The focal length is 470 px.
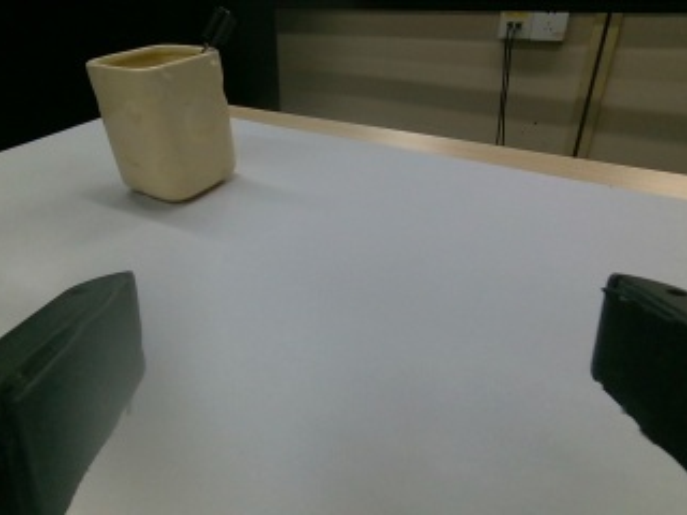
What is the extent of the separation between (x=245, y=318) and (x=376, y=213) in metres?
0.140

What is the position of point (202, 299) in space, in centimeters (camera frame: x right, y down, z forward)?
(-8.4, 2.5, 27.5)

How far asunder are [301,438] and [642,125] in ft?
4.696

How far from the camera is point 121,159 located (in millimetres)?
379

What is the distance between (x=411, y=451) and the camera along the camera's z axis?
0.190 m

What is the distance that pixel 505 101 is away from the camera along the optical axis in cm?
139.9

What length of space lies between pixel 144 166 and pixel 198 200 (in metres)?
0.049

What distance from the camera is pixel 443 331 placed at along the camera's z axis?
0.809 ft

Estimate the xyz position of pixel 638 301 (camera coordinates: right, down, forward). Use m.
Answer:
(0.050, 0.007, 0.081)

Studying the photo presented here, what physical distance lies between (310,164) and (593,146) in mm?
1222

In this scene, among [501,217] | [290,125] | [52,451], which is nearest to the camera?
[52,451]

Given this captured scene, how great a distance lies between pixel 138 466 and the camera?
18.7cm

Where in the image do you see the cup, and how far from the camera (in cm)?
(164,119), 33.8 cm

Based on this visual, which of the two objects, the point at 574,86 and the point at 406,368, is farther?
the point at 574,86

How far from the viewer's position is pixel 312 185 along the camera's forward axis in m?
0.399

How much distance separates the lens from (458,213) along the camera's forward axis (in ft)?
1.144

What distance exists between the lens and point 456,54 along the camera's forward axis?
1.395m

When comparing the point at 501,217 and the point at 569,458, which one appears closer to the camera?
the point at 569,458
